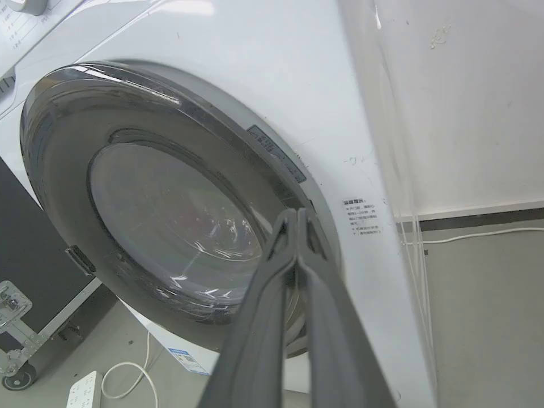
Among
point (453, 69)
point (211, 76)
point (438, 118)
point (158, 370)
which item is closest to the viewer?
point (211, 76)

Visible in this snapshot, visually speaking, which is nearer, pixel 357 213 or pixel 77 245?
pixel 357 213

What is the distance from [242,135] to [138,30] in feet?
0.487

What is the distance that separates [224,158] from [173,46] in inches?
4.60

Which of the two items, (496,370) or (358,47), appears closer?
(358,47)

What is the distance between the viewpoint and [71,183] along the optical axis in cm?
42.4

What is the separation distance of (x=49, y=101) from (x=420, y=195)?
33.90 inches

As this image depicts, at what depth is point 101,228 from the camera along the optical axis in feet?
1.621

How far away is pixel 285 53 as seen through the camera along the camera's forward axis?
0.227 metres

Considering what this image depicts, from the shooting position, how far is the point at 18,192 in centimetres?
100.2

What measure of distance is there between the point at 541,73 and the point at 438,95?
0.212m

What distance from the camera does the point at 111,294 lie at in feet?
4.580

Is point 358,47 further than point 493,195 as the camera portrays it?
No

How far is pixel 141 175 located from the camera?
424mm

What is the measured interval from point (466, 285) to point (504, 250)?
15.9 cm

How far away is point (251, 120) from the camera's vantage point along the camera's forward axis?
26.2cm

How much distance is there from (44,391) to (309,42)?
54.82 inches

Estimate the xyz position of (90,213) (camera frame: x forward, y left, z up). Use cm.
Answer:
(47.2, 29.8, -1.5)

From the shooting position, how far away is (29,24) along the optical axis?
1.066 feet

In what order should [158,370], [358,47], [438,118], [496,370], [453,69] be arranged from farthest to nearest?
1. [158,370]
2. [438,118]
3. [453,69]
4. [496,370]
5. [358,47]

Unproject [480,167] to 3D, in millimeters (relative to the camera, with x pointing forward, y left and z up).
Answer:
(706, -564, 99)

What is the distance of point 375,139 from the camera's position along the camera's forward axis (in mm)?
243

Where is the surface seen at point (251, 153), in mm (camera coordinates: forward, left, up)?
(244, 17, 44)
